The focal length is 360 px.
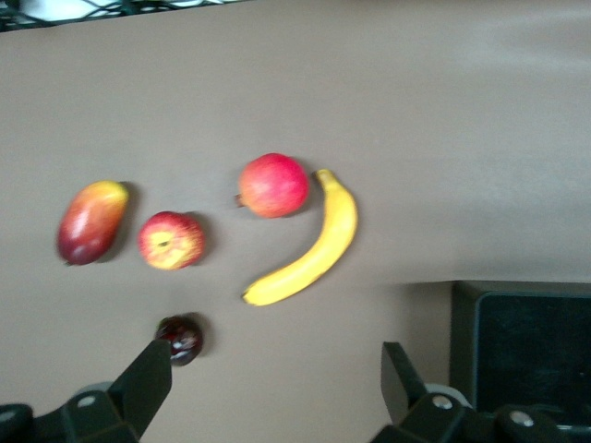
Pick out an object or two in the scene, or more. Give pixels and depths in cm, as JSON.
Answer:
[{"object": "small dark red fruit", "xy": [177, 338], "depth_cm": 43.3}, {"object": "round red fruit", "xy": [274, 185], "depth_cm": 39.1}, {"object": "yellow banana", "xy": [317, 246], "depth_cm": 42.6}]

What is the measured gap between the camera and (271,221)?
0.462 metres

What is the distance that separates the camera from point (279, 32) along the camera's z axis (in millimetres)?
450

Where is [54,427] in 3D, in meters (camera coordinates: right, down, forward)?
(-0.068, 0.057, 0.100)

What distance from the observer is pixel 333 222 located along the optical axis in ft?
1.379

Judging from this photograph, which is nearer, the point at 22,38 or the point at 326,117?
the point at 326,117

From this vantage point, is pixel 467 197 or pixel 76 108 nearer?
pixel 467 197

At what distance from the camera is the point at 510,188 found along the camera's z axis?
0.427 meters

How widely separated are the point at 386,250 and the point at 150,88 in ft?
1.231

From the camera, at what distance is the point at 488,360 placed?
43.7 cm

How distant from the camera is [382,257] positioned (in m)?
0.448

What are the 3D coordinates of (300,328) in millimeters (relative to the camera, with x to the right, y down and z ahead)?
(3, 133, 465)

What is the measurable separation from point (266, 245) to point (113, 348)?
265 millimetres

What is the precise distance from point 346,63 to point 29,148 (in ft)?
1.474

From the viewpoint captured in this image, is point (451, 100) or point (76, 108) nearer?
point (451, 100)

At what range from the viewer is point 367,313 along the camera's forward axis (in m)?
0.454

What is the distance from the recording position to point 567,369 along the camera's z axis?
1.401ft

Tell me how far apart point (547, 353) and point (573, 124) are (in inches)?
10.85
